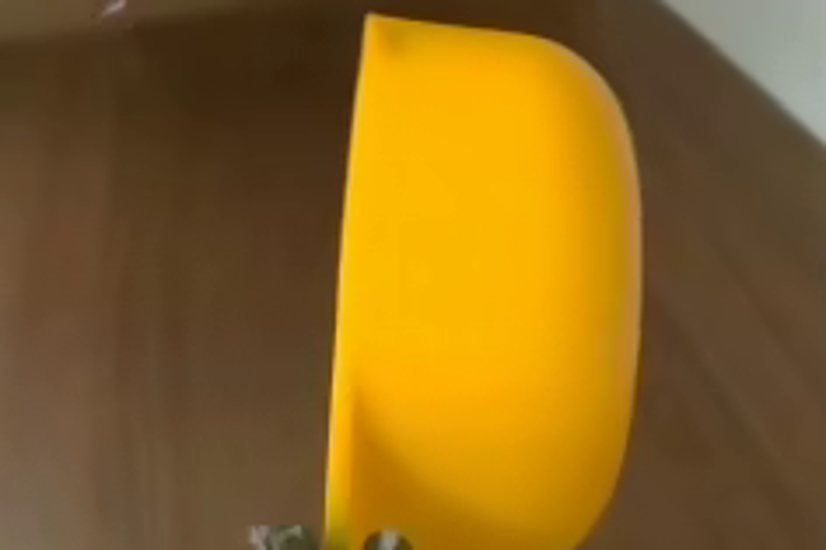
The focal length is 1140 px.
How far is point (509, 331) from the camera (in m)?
0.108
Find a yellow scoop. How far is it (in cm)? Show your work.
Pixel: (484, 338)
Endpoints: (342, 291), (639, 314)
Size in the image = √((639 − 342)² + (314 − 291)²) = 298 px
Physical size ≈ 3.0 cm
Depth = focal length × physical size / size in the image = 1140 × 3.0 / 298 = 11.5 cm
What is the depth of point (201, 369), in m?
0.545
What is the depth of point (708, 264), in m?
0.581
